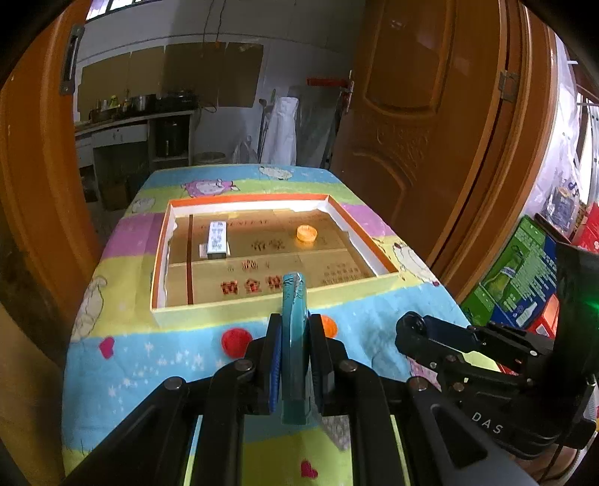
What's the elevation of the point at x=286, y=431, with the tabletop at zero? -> It's 0.0 in up.
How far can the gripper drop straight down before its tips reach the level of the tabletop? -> The drop is 3.7 in.
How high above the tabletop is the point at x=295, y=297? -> It's 4.4 in up.
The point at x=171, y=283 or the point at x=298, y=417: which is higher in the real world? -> It's the point at x=298, y=417.
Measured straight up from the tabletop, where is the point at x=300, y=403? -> It's 3.8 in up.
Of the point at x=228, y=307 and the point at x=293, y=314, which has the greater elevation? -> The point at x=293, y=314 is higher.
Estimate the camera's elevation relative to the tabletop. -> It's 8.1 in up.
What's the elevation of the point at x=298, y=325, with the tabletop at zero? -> Its height is 4.4 in.
